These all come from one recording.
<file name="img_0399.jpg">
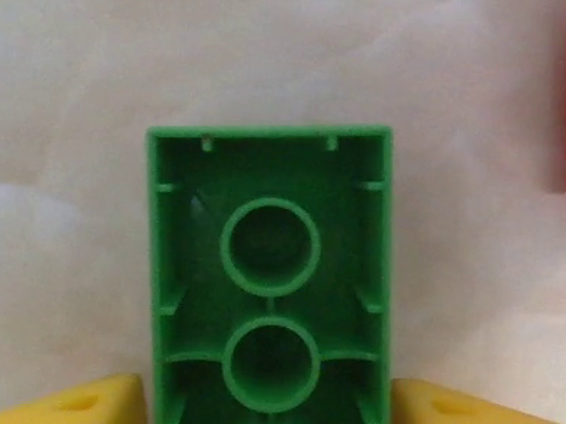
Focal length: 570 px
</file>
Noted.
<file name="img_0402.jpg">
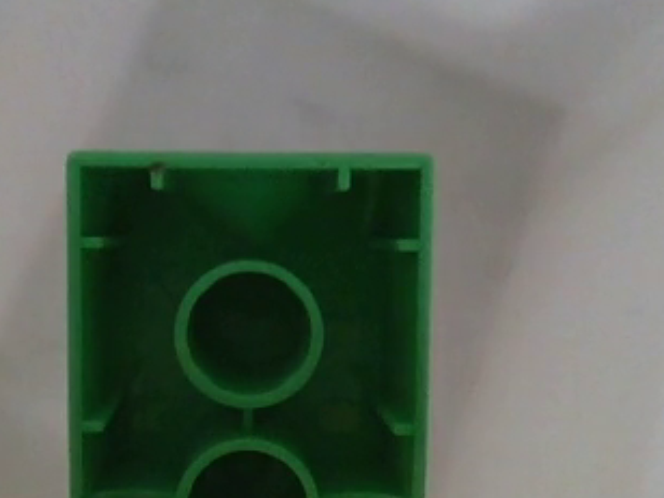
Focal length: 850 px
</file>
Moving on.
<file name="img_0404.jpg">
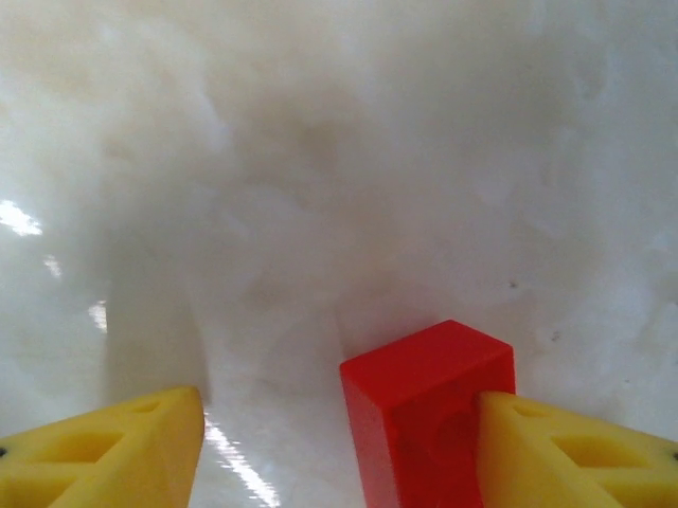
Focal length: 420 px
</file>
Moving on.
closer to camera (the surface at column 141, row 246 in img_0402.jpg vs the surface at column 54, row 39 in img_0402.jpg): the surface at column 141, row 246 in img_0402.jpg
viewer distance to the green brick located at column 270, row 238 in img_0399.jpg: 9 centimetres
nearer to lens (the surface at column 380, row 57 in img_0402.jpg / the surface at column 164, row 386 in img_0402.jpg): the surface at column 164, row 386 in img_0402.jpg
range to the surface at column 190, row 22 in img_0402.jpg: 20 centimetres
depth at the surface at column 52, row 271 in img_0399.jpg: 10 centimetres
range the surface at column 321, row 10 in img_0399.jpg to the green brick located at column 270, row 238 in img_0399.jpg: 4 centimetres
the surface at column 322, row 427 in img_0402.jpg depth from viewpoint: 9 centimetres
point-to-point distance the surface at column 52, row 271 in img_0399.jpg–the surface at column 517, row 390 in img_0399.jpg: 8 centimetres
